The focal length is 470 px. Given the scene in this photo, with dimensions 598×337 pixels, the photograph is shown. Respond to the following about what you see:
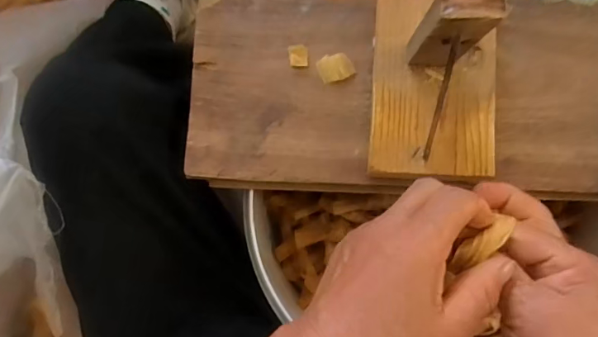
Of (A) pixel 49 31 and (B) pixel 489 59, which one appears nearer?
(B) pixel 489 59

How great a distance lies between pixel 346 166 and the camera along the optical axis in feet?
1.169

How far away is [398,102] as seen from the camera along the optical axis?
1.126ft

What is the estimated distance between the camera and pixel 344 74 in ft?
1.197

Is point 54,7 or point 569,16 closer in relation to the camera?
point 569,16

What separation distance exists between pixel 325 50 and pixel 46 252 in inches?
9.97

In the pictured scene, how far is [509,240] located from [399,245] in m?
0.080

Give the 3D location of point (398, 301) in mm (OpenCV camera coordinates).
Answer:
(48, 64, 223)

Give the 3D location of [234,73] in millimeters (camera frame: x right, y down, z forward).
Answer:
(-51, -76, 372)

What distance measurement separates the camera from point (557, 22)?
0.363 m

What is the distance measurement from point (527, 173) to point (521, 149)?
0.063ft

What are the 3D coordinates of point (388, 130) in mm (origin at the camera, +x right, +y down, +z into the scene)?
(65, -27, 340)

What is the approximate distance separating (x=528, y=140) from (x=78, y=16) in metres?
0.475

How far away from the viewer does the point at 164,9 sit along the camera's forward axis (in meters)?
0.585

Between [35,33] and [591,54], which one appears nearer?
[591,54]

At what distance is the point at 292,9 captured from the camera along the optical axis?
0.381m

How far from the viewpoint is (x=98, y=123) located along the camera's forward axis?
13.16 inches

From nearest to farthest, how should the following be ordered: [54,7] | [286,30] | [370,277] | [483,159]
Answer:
[370,277]
[483,159]
[286,30]
[54,7]

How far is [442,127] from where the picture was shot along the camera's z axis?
0.338 meters

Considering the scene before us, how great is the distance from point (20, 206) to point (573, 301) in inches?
12.81

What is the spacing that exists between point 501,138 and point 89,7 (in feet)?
1.580

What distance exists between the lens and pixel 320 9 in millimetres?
381

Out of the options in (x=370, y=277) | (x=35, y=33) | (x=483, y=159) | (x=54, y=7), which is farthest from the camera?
(x=54, y=7)
